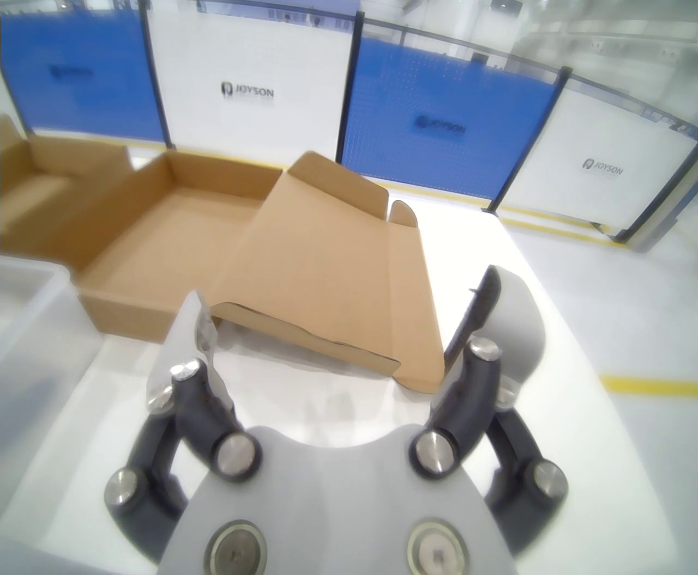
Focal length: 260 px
Q: What's the z-distance of the spot at pixel (x=537, y=413) from the camera?
A: 0.28 meters
Q: what is distance of the spot at pixel (x=90, y=28) to the camera
A: 1.68 meters
Q: What distance separates the spot at pixel (x=565, y=159) from the camera?
A: 2.12 meters
Q: Less than 1 meter from the camera: is that where the spot at pixel (x=569, y=128) is? (yes/no)
A: No
Q: Tell me whether the spot at pixel (x=420, y=52) is closer to the camera than the spot at pixel (x=341, y=161). (yes/no)
A: Yes
Q: Let me know the depth of the spot at pixel (x=163, y=338).
A: 0.27 meters
Q: how far is the spot at pixel (x=163, y=338) from the spot at pixel (x=537, y=413) in real life
A: 0.41 meters
